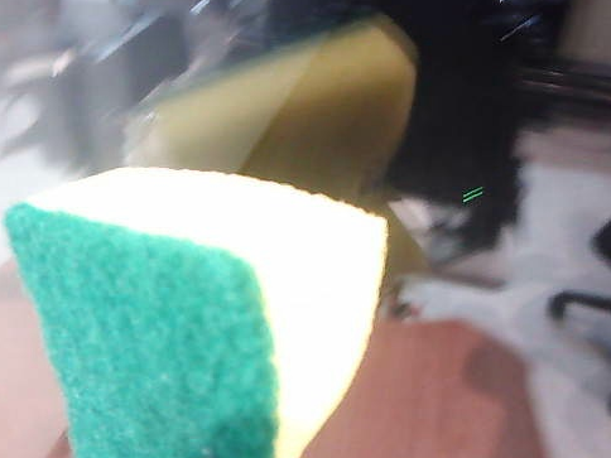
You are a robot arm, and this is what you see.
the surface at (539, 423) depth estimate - 665 mm
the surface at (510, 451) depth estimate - 632 mm
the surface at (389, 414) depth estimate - 657 mm
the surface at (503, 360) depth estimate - 741 mm
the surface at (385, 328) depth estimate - 770 mm
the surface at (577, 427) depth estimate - 1468 mm
